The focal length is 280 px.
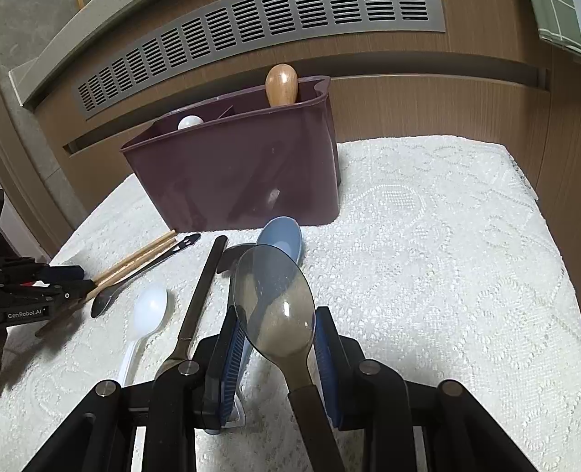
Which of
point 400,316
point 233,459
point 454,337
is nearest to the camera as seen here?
point 233,459

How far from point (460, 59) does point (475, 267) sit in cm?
24.1

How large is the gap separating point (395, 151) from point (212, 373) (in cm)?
29.5

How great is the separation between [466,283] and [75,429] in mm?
207

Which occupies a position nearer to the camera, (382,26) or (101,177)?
(382,26)

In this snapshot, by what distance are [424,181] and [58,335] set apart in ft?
1.297

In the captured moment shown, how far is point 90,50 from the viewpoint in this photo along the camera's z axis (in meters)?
0.300

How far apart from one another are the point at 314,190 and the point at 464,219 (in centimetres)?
12.7

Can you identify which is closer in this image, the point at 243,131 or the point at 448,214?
the point at 243,131

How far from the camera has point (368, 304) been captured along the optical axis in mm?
168

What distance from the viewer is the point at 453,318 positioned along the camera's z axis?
14.3 centimetres

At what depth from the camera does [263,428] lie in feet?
0.402

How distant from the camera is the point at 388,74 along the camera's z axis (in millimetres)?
273

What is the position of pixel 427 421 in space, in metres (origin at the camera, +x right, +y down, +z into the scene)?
(0.042, 0.055, 0.063)

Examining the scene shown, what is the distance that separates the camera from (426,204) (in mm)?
222

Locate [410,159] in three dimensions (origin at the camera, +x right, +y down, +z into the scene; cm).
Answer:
(13.0, -8.2, 27.6)

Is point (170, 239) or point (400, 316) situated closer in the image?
point (400, 316)

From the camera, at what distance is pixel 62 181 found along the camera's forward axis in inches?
20.39

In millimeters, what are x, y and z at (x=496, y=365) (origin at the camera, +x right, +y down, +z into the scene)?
(116, 71, 113)

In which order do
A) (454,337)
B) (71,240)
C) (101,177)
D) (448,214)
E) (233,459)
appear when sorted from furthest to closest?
1. (101,177)
2. (71,240)
3. (448,214)
4. (454,337)
5. (233,459)

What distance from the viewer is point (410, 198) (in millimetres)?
232

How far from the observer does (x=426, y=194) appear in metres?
0.232

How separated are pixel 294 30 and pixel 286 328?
1.009 feet
